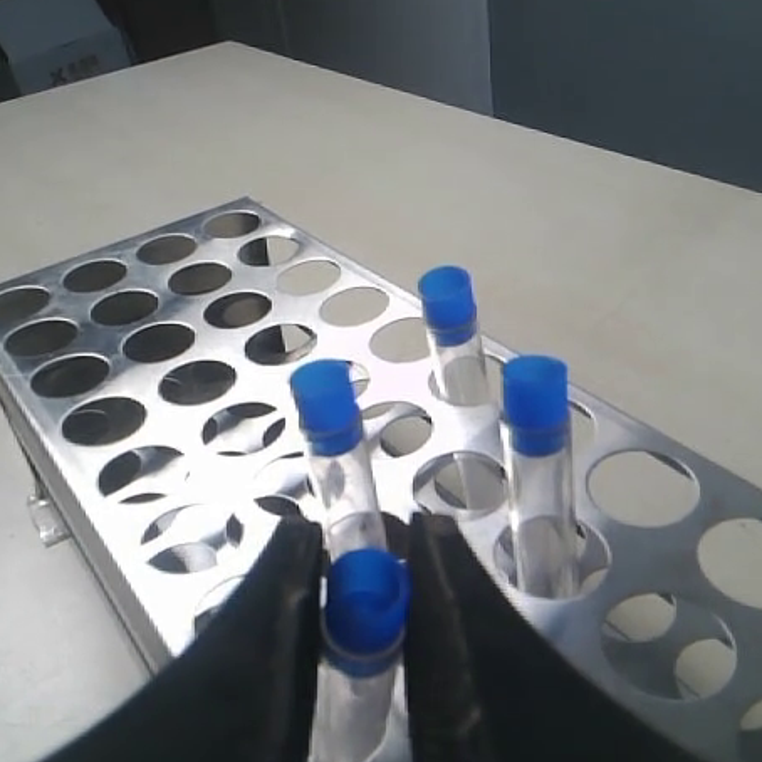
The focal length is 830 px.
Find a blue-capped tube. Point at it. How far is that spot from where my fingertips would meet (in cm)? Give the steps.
Where the fingertips would meet: pixel (366, 576), depth ≈ 12.0 cm
Blue-capped tube: pixel (534, 381), depth ≈ 14.3 cm
Forward = object depth - fingertip depth = 14.3 - 12.0 = 2.3 cm
Right of the fingertips ≈ 2.9 cm
Down from the fingertips ≈ -2.7 cm
Total distance = √(forward² + right² + down²) = √(2.3² + 2.9² + (-2.7)²) = 4.6 cm
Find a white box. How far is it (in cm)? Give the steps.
Location: (57, 37)
Edge pixels: (4, 52), (106, 18)
Apparent size = √((106 - 4)² + (52 - 18)²) = 108 px
Actual size ≈ 18.8 cm
Distance = focal length · actual size / apparent size = 830 · 18.8 / 108 = 144.5 cm
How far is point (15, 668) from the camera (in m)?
0.254
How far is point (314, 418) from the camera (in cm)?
15.1
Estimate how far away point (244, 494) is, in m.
0.186
